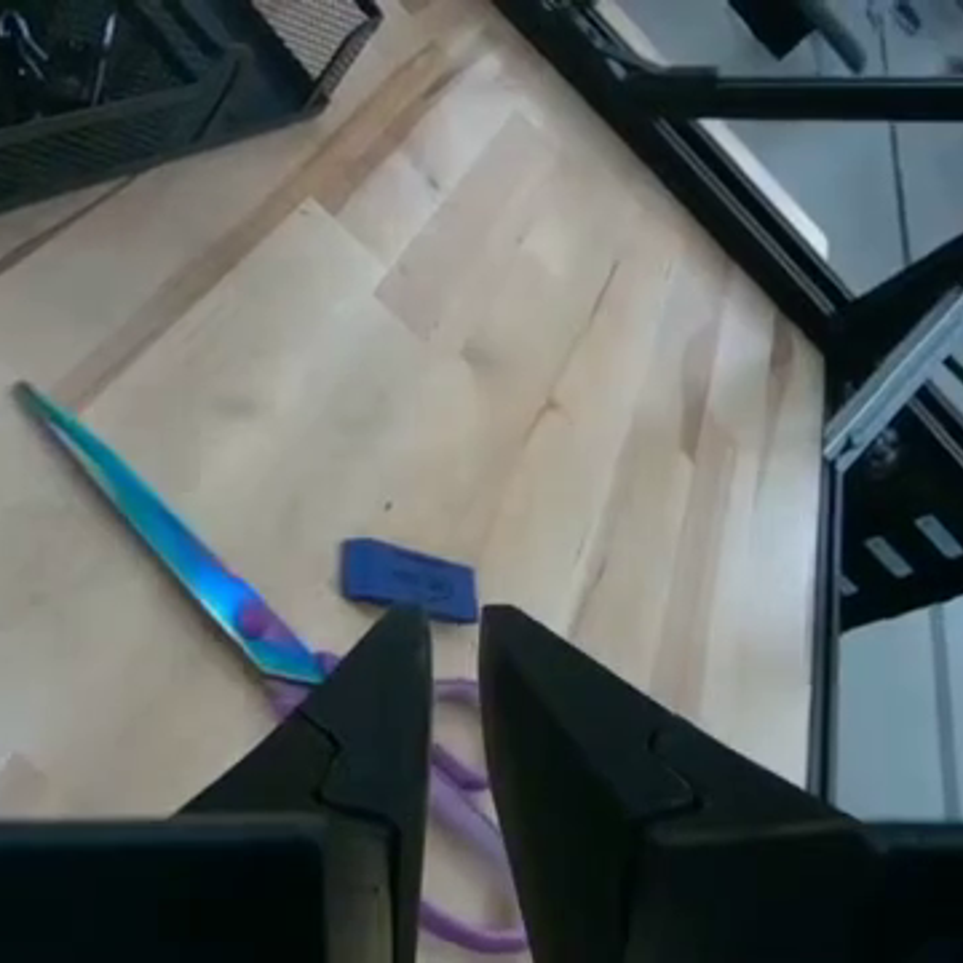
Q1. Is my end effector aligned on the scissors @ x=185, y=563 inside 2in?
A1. no

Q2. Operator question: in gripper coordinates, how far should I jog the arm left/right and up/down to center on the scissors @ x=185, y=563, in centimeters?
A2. 6 left and 5 down

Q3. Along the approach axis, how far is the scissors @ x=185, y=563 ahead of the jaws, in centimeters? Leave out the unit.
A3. 12

